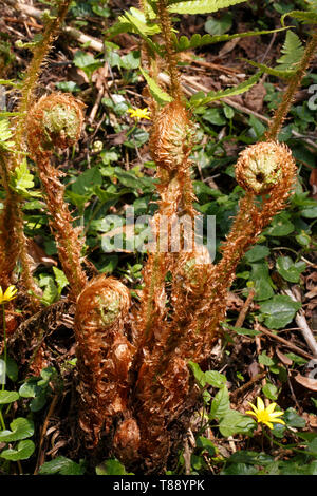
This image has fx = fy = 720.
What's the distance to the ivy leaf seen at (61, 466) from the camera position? 67.0 centimetres
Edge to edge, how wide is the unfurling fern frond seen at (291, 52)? 2.2 centimetres
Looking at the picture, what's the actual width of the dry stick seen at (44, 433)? 0.4 centimetres
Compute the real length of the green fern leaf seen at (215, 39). 9.7 centimetres
